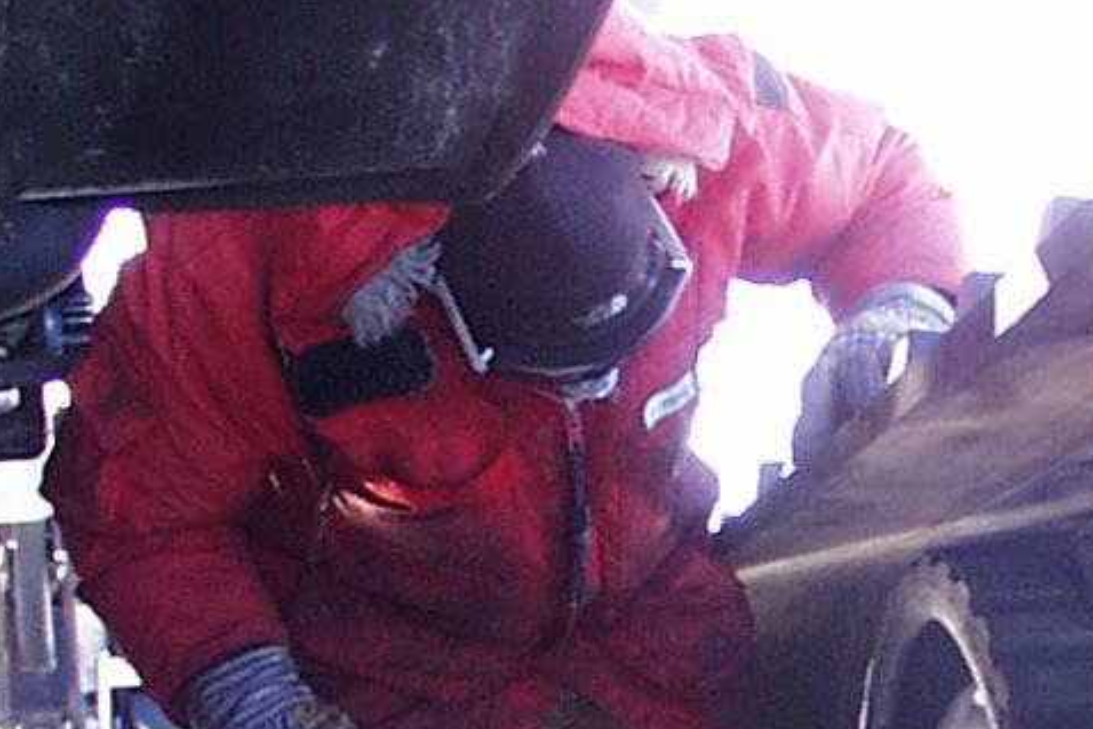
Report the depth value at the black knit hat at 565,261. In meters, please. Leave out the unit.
3.268

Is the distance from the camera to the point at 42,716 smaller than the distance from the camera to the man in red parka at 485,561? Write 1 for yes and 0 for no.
0

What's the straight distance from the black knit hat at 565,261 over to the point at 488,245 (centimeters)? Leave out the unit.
6.8

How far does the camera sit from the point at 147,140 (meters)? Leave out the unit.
2.238

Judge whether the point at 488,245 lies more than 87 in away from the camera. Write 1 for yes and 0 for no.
1

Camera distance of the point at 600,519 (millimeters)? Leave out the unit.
3753

